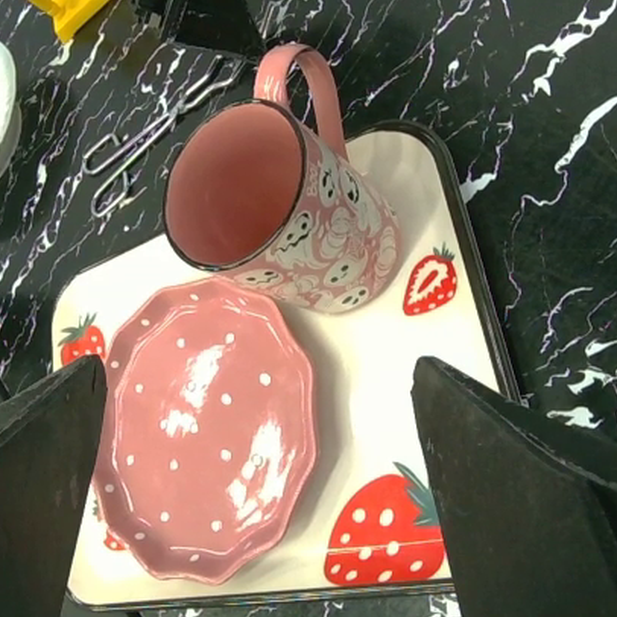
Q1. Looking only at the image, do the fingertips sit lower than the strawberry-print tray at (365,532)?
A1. no

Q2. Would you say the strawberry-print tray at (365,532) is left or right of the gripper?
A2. right

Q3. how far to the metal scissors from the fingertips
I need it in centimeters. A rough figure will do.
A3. 39

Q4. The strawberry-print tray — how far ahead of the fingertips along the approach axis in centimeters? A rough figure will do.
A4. 3

